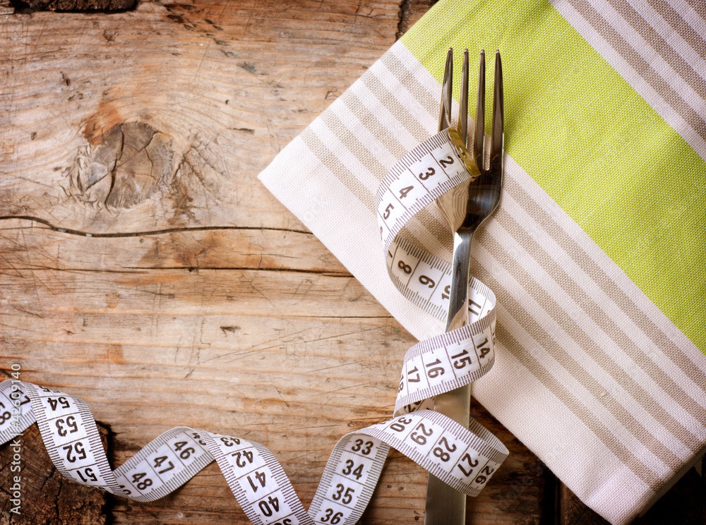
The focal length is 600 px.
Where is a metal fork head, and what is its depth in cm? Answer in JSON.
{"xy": [491, 178], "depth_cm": 23.0}
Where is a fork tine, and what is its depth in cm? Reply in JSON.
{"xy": [497, 121], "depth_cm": 22.5}
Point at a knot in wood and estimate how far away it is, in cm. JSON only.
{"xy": [123, 166], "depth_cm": 25.6}
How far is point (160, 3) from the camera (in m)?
0.263
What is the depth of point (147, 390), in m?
0.247
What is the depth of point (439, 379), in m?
0.220
